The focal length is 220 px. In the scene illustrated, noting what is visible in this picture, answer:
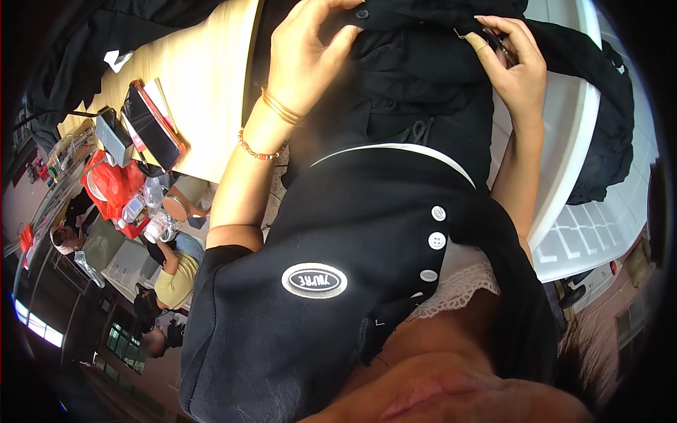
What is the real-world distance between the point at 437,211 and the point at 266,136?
0.574 feet

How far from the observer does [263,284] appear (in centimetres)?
13.1

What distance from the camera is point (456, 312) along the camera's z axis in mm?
139

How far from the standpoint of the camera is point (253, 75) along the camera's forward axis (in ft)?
0.700

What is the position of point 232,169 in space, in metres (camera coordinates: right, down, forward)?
(-0.124, -0.054, 0.239)

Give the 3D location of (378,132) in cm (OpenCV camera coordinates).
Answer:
(5.6, -10.1, 25.4)

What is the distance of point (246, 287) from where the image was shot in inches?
5.04

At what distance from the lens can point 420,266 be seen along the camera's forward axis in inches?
5.56

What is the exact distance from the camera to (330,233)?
0.147 m

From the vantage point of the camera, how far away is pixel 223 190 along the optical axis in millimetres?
247

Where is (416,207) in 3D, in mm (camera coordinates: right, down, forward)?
(64, -5, 159)

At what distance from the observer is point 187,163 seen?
0.293 metres

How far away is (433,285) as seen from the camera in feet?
0.427
